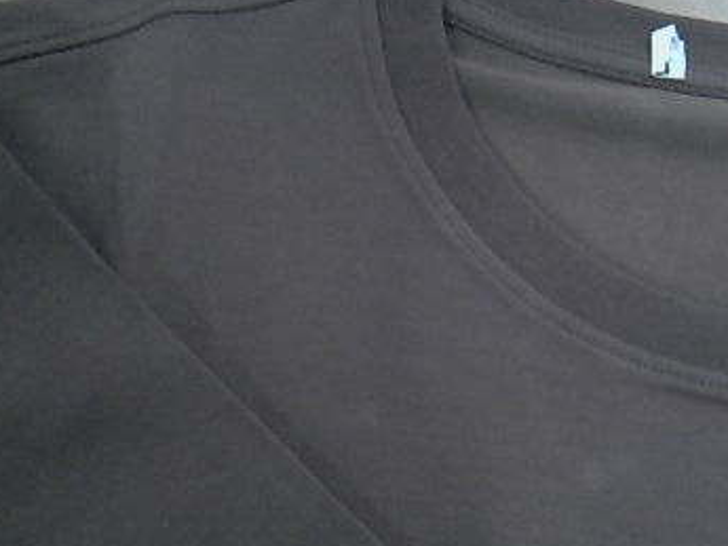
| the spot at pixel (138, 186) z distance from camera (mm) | 231 |
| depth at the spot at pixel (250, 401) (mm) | 218 |
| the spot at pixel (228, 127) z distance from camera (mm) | 238 |
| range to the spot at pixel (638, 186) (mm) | 246 |
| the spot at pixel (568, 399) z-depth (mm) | 225 |
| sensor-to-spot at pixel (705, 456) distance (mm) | 225 |
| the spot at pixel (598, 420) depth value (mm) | 225 |
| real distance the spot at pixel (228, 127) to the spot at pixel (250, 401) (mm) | 67 |
